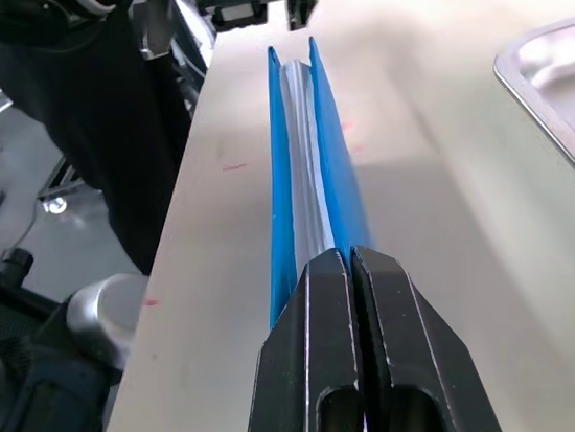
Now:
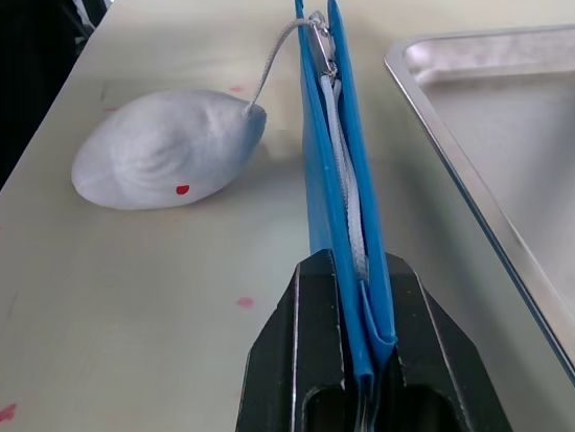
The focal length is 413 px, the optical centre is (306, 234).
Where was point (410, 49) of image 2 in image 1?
[522, 50]
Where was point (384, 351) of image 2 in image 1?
on the gripper
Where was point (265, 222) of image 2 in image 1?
hidden
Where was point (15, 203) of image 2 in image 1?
[167, 273]
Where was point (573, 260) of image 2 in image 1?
out of view
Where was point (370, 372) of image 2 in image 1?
on the gripper
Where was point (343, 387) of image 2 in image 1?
on the gripper
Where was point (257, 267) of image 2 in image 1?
hidden
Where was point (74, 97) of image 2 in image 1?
[196, 160]
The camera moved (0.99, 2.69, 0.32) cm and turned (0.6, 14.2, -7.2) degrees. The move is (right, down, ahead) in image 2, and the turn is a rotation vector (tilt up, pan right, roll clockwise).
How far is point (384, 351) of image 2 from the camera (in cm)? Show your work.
Same point in image 1: it moves with the camera, so can't triangulate
Depth by eye ≈ 6.2 cm
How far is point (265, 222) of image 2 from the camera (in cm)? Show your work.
Same point in image 1: hidden, so can't triangulate
Depth by eye ≈ 19.9 cm
